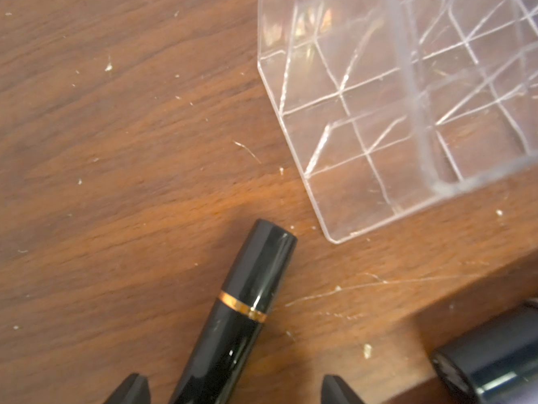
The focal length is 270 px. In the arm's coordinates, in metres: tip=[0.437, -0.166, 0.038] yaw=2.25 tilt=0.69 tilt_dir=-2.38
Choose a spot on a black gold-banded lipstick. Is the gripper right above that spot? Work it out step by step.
Black gold-banded lipstick: at (243, 303)
Where the gripper would land: (232, 377)
Gap right in the image ≈ 0.004 m
Gap up in the image ≈ 0.025 m
Image right, in the arm's axes = (cos(yaw), sin(yaw)) = (cos(2.25), sin(2.25)) = (-0.628, 0.778)
Image up, in the arm's axes = (-sin(yaw), cos(yaw)) = (-0.778, -0.628)
Move = gap right × image right + gap up × image up = 0.004 × (-0.628, 0.778) + 0.025 × (-0.778, -0.628) = (-0.022, -0.013) m
Goal = tip + move = (0.437, -0.166) + (-0.022, -0.013) = (0.415, -0.179) m
Distance to move = √((-0.022)² + (-0.013)²) = 0.026 m
Lined up (within 0.02 m)? 0.026 ≥ 0.02, so no
